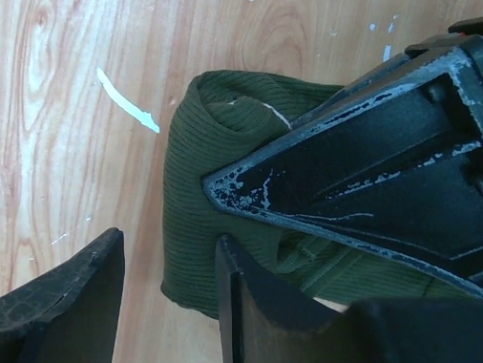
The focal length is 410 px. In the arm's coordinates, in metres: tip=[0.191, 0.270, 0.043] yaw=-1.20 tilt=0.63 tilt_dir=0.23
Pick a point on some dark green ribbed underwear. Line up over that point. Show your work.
Dark green ribbed underwear: at (235, 109)
Where the gripper would land: (168, 236)
Error right in the picture: about 0.024 m
Error up in the picture: about 0.047 m
Picture right, in the arm's axes = (cos(yaw), sin(yaw)) = (cos(-1.20), sin(-1.20)) = (0.362, -0.932)
Picture up, in the arm's axes = (-sin(yaw), cos(yaw)) = (0.932, 0.362)
Move = error right * picture right + error up * picture up = 0.024 * (0.362, -0.932) + 0.047 * (0.932, 0.362) = (0.052, -0.005) m
New position = tip + move = (0.191, 0.270) + (0.052, -0.005) = (0.243, 0.265) m
Distance to move = sqrt(0.052^2 + (-0.005)^2) = 0.052 m
Lined up already (within 0.02 m)? 0.052 >= 0.02, so no
